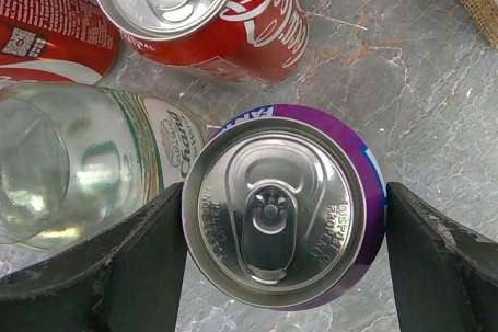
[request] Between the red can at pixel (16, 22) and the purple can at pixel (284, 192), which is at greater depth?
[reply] Looks like the red can.
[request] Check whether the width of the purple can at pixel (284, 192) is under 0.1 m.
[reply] yes
